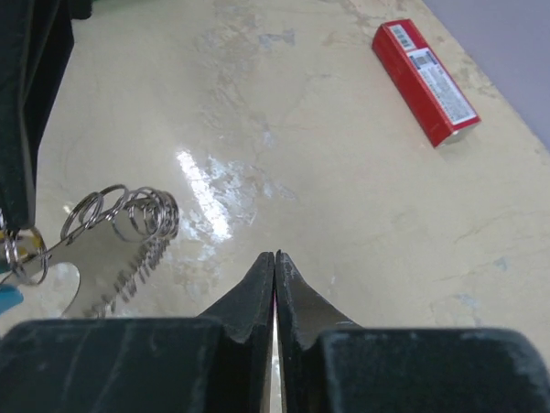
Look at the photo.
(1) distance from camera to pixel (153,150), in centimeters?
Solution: 43.6
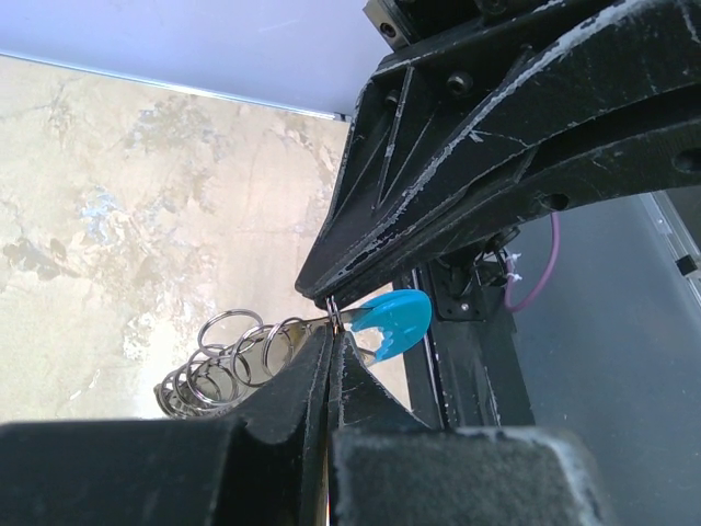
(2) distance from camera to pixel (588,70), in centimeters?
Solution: 8.9
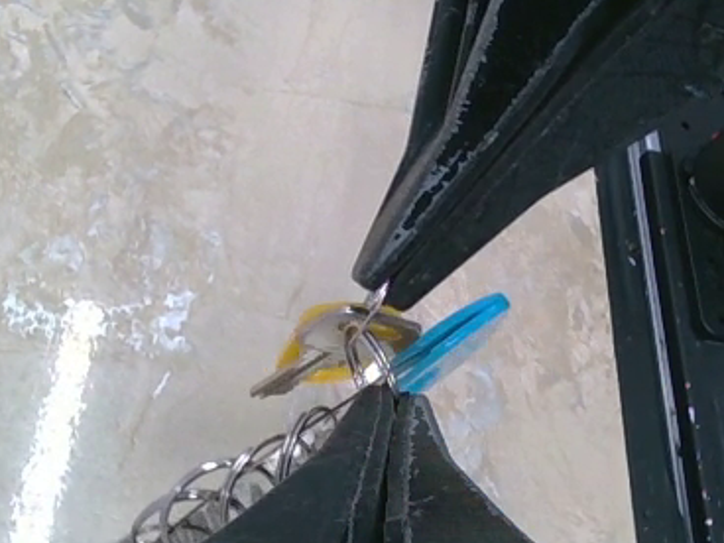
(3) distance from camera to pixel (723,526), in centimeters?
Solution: 36.8
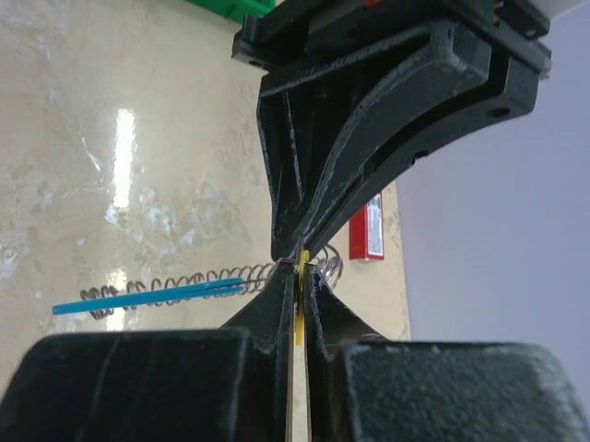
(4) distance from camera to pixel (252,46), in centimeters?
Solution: 14.8
